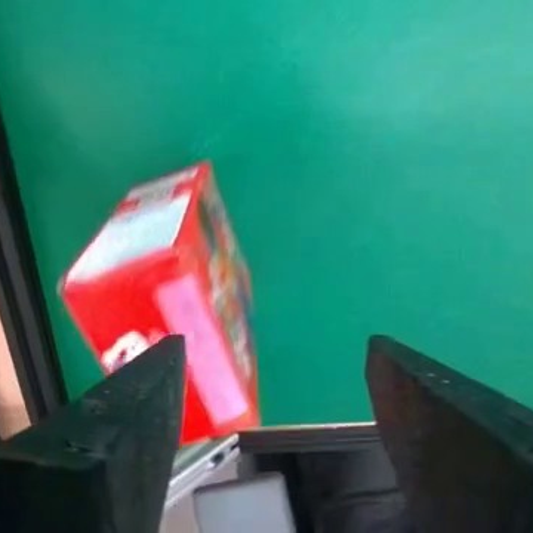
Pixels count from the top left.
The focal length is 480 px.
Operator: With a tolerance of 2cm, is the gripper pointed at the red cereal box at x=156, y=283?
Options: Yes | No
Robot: No
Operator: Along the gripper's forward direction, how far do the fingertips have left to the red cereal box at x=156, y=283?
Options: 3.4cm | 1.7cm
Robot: 3.4cm
